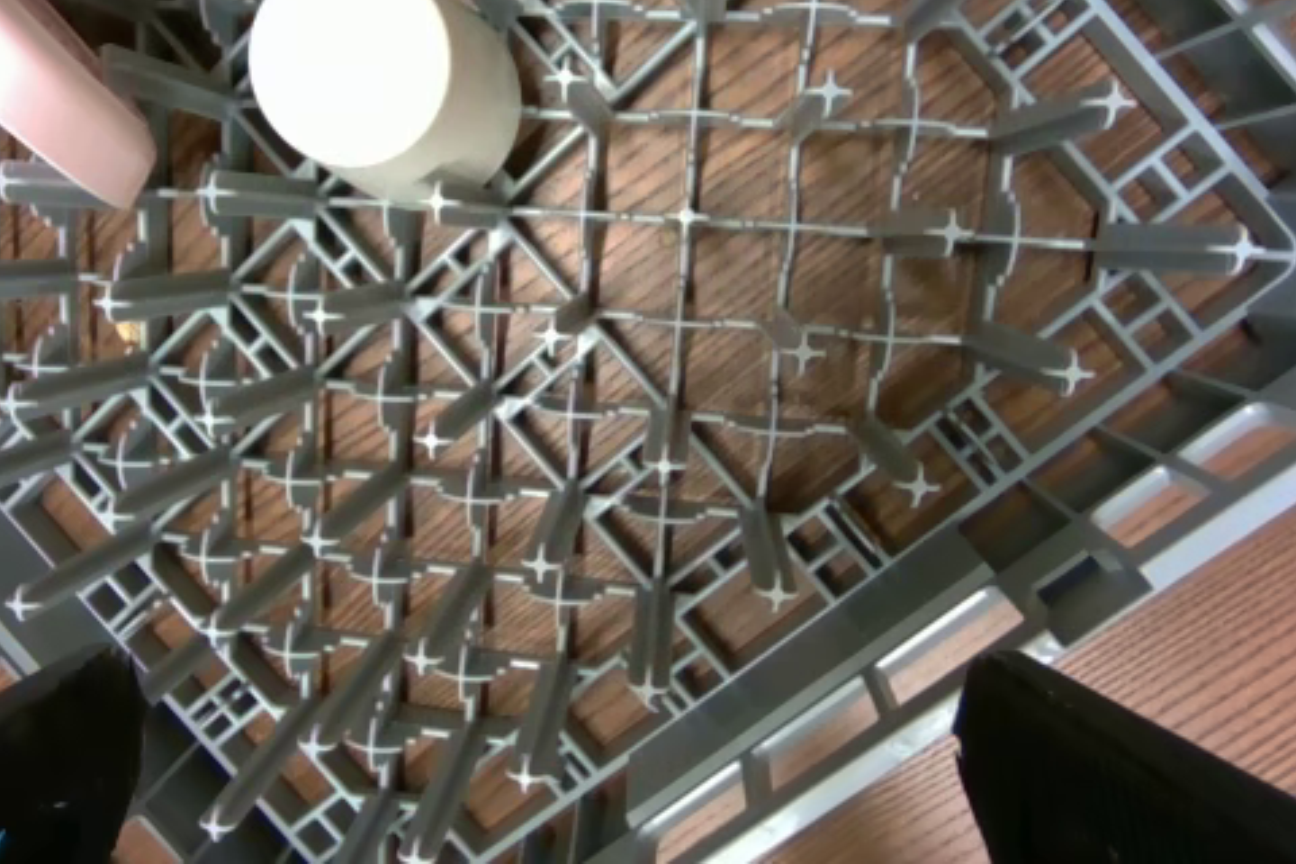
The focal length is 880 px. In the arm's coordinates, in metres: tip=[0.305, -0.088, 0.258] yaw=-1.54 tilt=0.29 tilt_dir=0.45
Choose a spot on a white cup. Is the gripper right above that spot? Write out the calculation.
White cup: pixel (384, 82)
Spot straight below the gripper: (632, 361)
Error right in the picture ≈ -0.065 m
Error up in the picture ≈ 0.090 m
Picture right, in the arm's axes = (cos(yaw), sin(yaw)) = (cos(-1.54), sin(-1.54)) = (0.031, -1.000)
Picture up, in the arm's axes = (-sin(yaw), cos(yaw)) = (1.000, 0.031)
Move = error right × picture right + error up × picture up = -0.065 × (0.031, -1.000) + 0.090 × (1.000, 0.031) = (0.088, 0.068) m
Goal = tip + move = (0.305, -0.088) + (0.088, 0.068) = (0.393, -0.020) m
Length of the move = √(0.088² + 0.068²) = 0.111 m
Lined up (within 0.02 m)? 0.111 ≥ 0.02, so no
